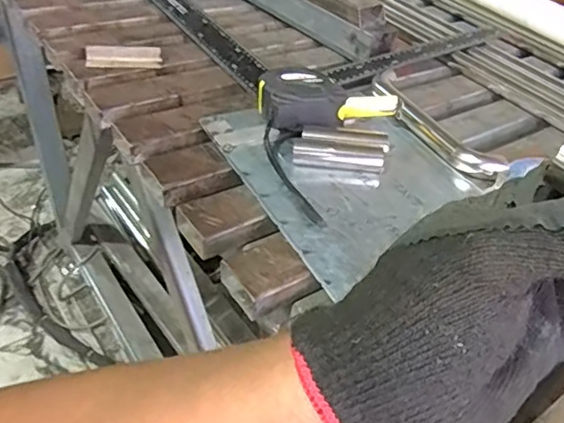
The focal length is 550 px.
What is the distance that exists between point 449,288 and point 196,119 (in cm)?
44.6

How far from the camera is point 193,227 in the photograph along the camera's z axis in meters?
0.489

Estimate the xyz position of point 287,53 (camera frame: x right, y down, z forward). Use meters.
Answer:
(0.009, -0.216, 0.752)

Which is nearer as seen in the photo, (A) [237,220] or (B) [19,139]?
(A) [237,220]

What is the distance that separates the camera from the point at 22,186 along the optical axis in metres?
1.878

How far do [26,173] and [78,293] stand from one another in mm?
581

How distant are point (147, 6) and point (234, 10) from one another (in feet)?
0.413

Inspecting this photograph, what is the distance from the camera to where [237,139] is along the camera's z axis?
56.4 centimetres

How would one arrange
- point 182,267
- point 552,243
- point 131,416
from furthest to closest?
point 182,267 → point 131,416 → point 552,243

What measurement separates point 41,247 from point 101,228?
311 millimetres

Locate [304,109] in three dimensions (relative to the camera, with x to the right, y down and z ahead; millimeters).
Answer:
(24, -101, 549)

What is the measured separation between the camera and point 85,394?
28.3 centimetres

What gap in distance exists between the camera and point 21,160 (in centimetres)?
193.3

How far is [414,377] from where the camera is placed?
19.5 cm

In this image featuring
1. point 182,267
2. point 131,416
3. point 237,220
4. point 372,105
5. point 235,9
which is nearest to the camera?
point 131,416

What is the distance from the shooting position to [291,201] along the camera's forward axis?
0.488m

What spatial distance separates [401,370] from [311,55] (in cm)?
62.0

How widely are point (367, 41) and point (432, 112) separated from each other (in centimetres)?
13.9

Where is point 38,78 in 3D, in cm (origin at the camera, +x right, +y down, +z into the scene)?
(-51.0, -28.5, 125.2)

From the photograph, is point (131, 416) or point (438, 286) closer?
point (438, 286)

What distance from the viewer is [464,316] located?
7.45 inches

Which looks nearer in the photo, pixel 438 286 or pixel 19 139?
pixel 438 286

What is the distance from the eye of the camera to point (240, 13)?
0.855 metres
